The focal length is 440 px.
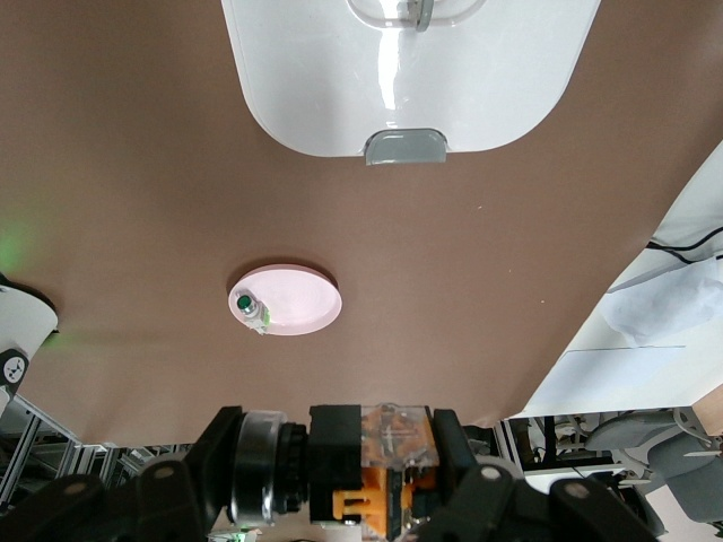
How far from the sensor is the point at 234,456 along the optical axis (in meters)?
0.13

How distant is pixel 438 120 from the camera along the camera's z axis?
0.33 m

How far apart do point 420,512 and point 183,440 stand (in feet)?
4.08

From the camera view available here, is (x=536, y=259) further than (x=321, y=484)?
Yes

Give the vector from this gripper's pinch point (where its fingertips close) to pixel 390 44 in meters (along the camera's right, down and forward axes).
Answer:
(0.027, -0.214, 0.120)

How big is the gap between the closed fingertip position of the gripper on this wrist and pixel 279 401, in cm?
93.2

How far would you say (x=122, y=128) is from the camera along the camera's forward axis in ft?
1.55

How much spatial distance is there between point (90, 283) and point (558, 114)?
2.277ft

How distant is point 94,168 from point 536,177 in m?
0.55

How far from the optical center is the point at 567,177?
1.907ft

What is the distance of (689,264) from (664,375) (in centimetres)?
52.1

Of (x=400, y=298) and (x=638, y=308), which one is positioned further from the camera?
(x=638, y=308)

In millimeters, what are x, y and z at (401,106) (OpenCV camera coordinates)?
(27, -124, 319)

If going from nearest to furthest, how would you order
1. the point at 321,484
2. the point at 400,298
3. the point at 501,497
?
the point at 501,497 < the point at 321,484 < the point at 400,298

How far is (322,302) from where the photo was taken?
0.73 meters

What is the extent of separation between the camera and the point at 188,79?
43.8 centimetres

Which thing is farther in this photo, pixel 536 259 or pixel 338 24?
pixel 536 259

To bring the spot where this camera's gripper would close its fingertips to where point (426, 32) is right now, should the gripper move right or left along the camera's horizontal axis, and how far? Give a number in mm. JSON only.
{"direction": "right", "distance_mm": 50}

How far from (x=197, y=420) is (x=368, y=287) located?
0.66m

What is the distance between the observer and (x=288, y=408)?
1.08m

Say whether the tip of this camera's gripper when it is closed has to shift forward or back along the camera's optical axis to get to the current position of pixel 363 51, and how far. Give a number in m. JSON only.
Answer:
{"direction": "forward", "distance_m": 0.122}

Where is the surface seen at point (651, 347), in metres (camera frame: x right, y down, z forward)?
(0.660, 0.165, 1.001)

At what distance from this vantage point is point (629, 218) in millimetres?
653

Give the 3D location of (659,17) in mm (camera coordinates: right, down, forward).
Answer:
(291, -256, 431)

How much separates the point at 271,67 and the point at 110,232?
1.365 feet

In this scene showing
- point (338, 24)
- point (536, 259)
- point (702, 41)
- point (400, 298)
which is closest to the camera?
point (338, 24)

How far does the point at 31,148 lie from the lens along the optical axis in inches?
19.00
